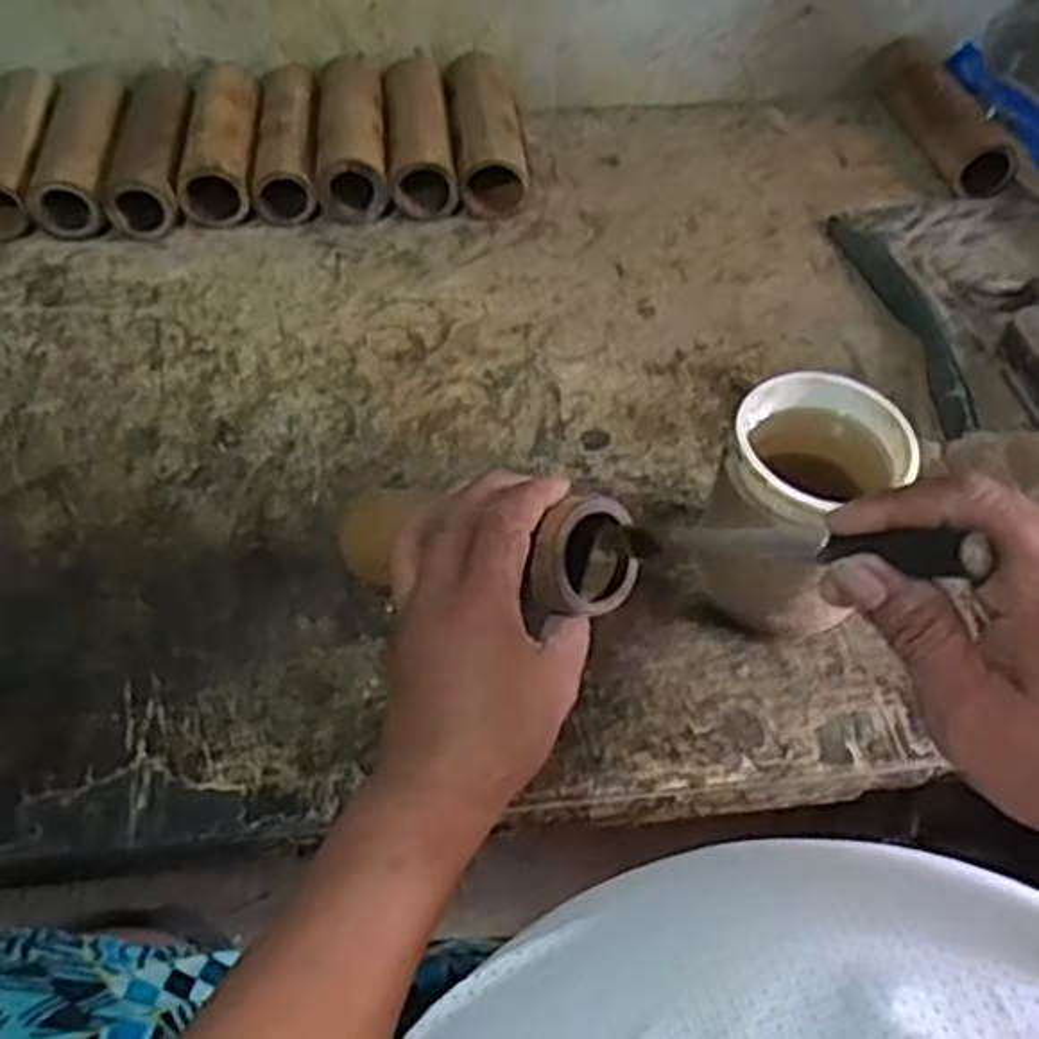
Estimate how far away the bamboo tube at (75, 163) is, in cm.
87.0
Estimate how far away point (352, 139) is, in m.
0.864
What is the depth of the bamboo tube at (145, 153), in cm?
87.3
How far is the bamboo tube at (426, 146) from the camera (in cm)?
89.8
